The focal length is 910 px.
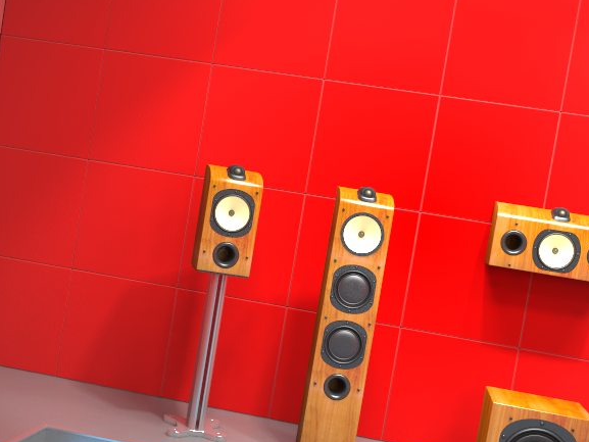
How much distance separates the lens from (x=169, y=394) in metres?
4.01

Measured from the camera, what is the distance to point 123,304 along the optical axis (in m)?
4.05

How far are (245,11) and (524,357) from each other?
6.25 feet

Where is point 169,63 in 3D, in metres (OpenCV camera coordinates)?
(-0.55, -0.70, 4.03)

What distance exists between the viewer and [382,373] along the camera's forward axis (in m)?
3.88

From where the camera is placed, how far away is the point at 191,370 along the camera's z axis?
4.00m

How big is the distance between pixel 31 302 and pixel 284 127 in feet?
4.61

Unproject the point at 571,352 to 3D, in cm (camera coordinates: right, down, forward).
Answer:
(115, 55, 378)

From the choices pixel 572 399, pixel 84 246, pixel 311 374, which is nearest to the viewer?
pixel 311 374

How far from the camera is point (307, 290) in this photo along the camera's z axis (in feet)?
12.9

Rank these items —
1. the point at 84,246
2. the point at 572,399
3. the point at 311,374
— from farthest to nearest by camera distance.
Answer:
the point at 84,246
the point at 572,399
the point at 311,374

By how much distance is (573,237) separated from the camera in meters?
3.56

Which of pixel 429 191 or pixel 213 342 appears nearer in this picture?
pixel 213 342

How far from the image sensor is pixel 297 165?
12.9ft

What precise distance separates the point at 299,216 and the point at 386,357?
0.71 m

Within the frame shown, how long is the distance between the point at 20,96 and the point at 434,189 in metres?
1.91

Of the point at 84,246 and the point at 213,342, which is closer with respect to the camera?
the point at 213,342

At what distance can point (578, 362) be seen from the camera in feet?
12.4

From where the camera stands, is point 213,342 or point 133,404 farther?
point 133,404

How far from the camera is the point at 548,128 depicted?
12.5 feet

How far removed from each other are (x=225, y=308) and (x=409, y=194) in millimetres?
948

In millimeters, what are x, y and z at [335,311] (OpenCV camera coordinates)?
(151, 338, 3355)

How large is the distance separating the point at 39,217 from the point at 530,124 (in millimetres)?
2199
